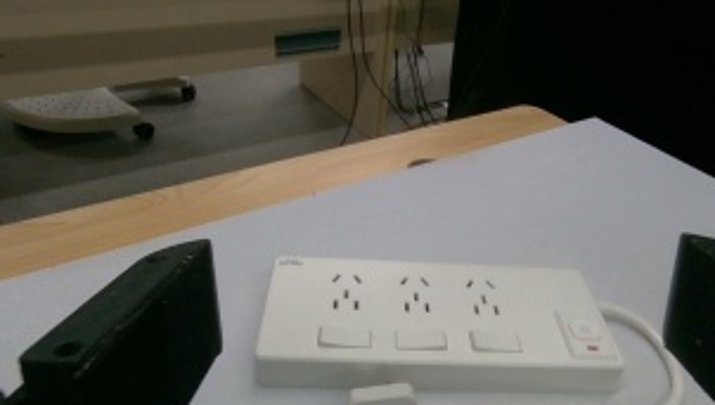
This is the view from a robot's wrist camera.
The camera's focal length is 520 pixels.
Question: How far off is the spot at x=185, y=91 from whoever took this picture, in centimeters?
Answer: I'd say 206.6 cm.

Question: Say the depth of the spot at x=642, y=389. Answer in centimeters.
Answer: About 29.7 cm.

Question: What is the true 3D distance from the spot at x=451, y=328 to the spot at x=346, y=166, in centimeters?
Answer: 26.8 cm

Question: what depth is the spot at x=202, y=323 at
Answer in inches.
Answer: Maybe 3.6 in.

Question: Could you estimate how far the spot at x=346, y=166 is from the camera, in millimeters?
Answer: I'd estimate 534 mm.

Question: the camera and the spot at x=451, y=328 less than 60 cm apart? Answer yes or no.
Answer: yes

